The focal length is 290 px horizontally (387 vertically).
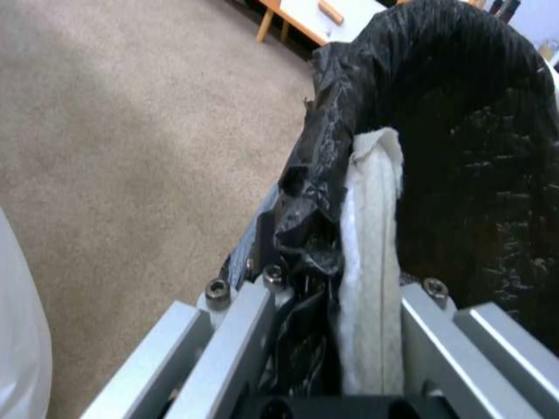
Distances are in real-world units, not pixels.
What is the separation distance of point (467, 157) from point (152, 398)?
0.652ft

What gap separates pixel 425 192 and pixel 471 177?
0.028 metres

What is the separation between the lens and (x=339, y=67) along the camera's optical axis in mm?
110

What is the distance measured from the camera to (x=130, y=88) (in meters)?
0.799

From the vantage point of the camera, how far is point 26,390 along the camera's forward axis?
276mm

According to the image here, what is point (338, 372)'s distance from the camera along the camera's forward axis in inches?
3.49

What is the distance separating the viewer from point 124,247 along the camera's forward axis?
0.519 metres

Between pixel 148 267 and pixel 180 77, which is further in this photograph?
pixel 180 77

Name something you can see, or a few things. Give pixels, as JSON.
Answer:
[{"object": "folded black bag", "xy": [326, 151]}]

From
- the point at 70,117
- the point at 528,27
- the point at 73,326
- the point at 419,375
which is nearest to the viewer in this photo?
the point at 419,375

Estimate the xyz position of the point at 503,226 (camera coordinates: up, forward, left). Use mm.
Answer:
(-10, 189, -149)

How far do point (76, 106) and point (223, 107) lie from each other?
39.0 cm

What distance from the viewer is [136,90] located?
0.804 m

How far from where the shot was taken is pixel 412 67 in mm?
134

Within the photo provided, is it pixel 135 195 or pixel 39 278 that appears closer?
pixel 39 278

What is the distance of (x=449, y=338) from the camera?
0.071m

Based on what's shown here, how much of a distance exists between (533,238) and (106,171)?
2.233 ft

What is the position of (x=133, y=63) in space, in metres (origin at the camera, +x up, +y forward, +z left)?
(0.334, 0.876, 0.452)
